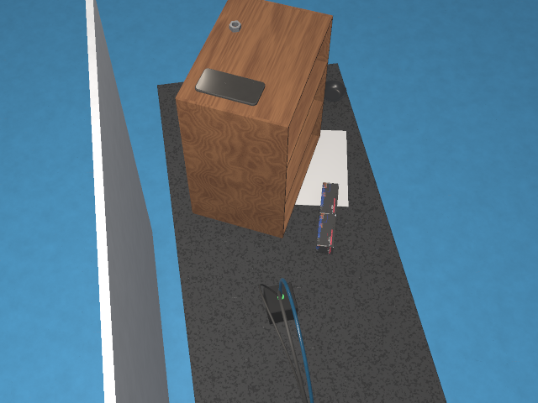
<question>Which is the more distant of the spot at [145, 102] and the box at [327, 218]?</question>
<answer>It would be the spot at [145, 102].</answer>
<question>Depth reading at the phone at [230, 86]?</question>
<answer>1.61m from the camera.</answer>
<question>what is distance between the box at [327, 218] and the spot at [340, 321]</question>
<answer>0.29m</answer>
